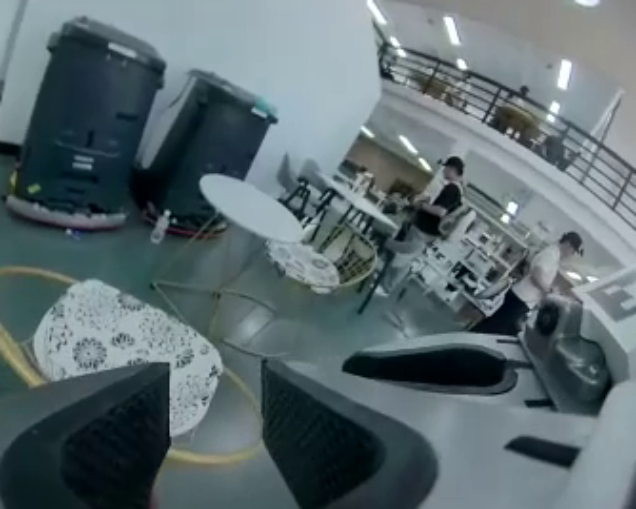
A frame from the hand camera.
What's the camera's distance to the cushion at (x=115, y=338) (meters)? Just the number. 0.522
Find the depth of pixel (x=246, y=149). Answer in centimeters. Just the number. 176.7
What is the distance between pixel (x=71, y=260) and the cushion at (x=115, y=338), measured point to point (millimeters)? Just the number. 894
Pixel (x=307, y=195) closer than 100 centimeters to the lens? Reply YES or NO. NO
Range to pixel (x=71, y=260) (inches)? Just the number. 40.9
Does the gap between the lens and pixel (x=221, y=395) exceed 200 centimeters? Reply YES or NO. NO
